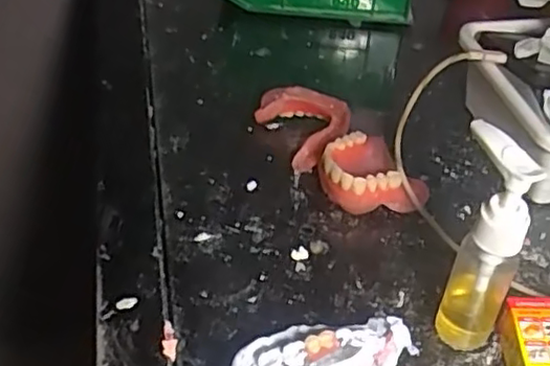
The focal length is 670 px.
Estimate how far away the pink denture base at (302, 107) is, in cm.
44.4
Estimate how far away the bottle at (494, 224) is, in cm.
31.5
